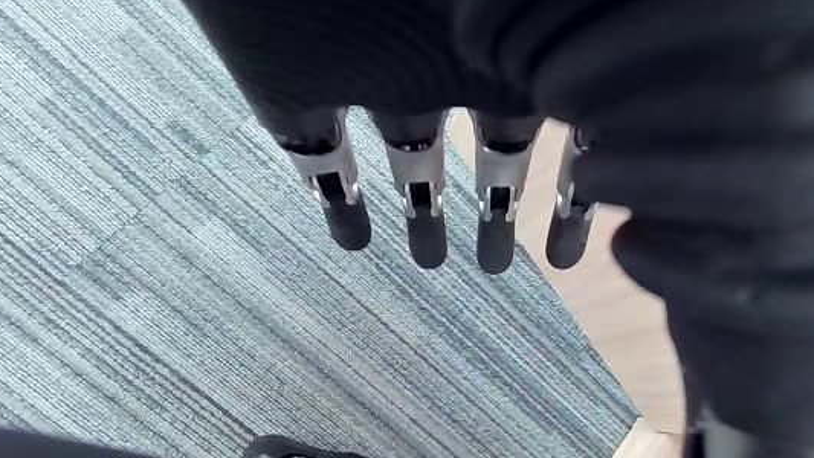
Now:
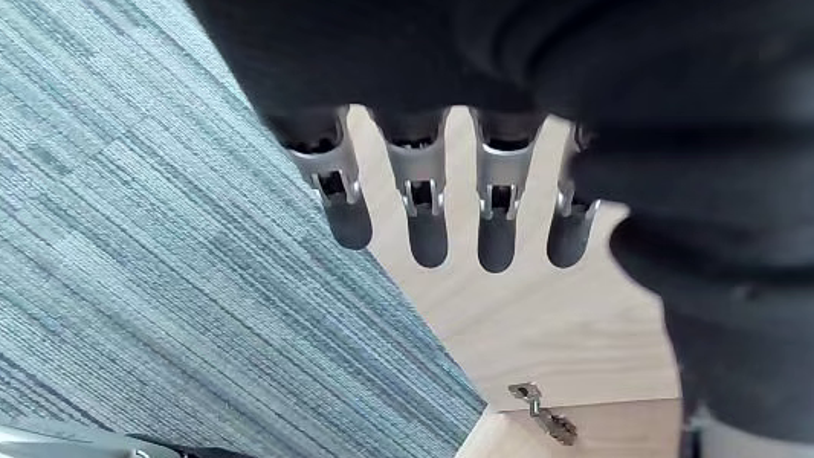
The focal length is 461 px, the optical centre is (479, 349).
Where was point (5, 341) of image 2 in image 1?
[149, 334]
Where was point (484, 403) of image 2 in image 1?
[635, 416]
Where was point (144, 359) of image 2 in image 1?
[282, 356]
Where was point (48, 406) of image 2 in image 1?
[190, 404]
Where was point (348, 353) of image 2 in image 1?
[485, 353]
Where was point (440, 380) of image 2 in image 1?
[584, 387]
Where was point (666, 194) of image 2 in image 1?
on the gripper
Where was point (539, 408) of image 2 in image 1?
hidden
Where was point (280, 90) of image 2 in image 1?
on the gripper
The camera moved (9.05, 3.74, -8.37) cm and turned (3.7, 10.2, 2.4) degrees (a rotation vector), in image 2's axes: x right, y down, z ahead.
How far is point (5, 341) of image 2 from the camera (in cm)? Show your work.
Same point in image 1: (149, 334)
Lens distortion: small
Without the rotation = (149, 334) rotated by (-3.7, -10.2, -2.4) degrees = (5, 382)
Parallax in y = 382 − 341 = 41 px
Pixels from centre = 382 − 349 = 33 px
Depth = (focal length × move down − pixels from centre × move ahead) / parallax = (461 × 3.74 − 33 × (-8.37)) / 41 = (1724.14 − (-276.21)) / 41 = 2000.35 / 41 = 48.8 cm
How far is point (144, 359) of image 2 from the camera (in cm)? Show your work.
Same point in image 1: (282, 356)
Lens distortion: small
Without the rotation = (282, 356) rotated by (-3.7, -10.2, -2.4) degrees = (176, 399)
Parallax in y = 399 − 359 = 40 px
Pixels from centre = 399 − 349 = 50 px
Depth = (focal length × move down − pixels from centre × move ahead) / parallax = (461 × 3.74 − 50 × (-8.37)) / 40 = (1724.14 − (-418.5)) / 40 = 2142.64 / 40 = 53.6 cm
